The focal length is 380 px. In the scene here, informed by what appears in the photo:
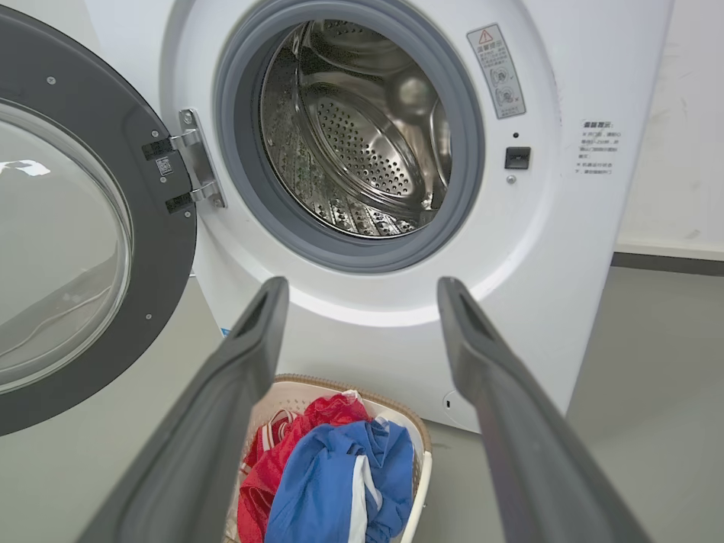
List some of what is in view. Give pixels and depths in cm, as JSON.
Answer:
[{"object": "machine", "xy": [556, 247], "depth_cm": 39.3}]

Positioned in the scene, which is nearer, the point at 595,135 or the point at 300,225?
the point at 595,135

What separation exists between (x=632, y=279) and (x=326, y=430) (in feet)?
2.762

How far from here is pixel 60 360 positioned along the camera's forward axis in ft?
1.464

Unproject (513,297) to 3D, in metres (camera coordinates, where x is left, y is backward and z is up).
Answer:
(-0.177, -0.448, -0.031)

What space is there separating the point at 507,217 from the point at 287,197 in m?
0.341

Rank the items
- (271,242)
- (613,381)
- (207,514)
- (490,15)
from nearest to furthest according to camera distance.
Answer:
(207,514), (490,15), (271,242), (613,381)

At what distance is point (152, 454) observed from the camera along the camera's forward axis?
0.063 metres

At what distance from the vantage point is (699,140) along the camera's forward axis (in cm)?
76.8

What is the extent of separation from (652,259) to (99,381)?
46.02 inches

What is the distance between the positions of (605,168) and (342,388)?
0.444m

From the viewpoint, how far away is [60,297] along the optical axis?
1.408ft

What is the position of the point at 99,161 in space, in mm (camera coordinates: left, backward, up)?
(300, -418, 126)

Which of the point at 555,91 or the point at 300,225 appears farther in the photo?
the point at 300,225

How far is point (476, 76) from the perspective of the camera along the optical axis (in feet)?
1.147

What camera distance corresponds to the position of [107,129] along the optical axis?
0.416 m

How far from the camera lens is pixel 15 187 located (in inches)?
14.62

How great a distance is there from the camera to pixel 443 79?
0.359 meters
